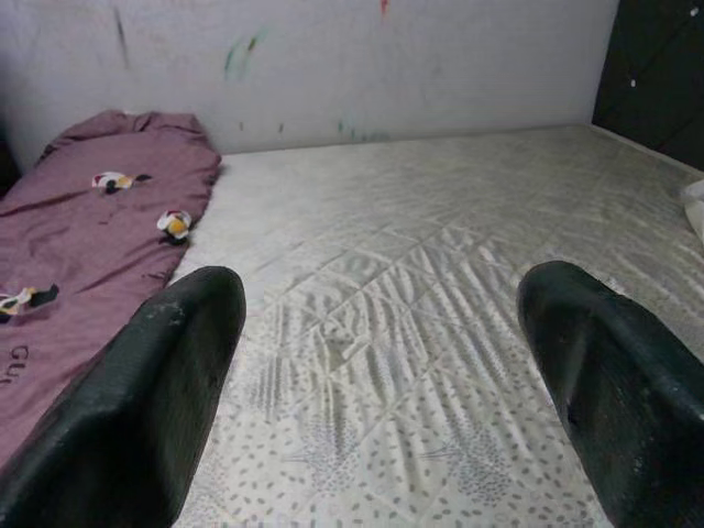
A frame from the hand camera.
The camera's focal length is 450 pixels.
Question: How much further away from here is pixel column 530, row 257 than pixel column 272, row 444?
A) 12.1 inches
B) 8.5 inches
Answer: A

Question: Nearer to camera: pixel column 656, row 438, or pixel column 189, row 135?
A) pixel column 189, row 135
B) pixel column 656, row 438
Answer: B

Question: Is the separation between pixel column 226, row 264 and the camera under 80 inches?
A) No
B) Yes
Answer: B

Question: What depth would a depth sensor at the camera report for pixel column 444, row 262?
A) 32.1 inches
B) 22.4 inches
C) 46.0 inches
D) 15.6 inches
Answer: A

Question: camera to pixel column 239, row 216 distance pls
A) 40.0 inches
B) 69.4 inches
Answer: A

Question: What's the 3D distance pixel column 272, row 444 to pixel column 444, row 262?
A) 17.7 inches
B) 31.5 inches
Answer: A

